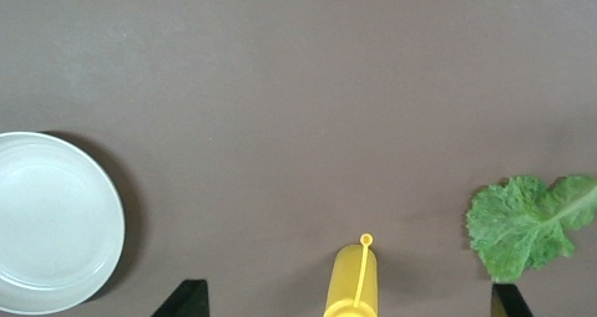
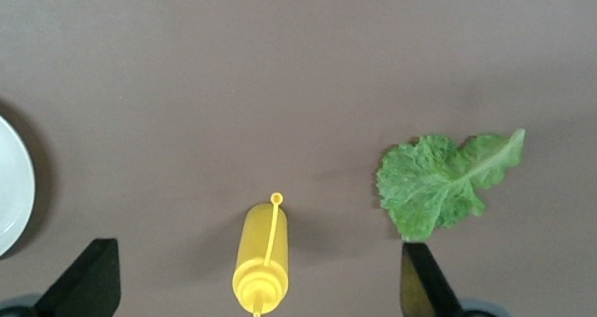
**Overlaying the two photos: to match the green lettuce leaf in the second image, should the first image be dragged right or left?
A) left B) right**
A

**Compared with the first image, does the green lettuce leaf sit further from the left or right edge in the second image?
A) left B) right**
B

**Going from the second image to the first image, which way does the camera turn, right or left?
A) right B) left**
B

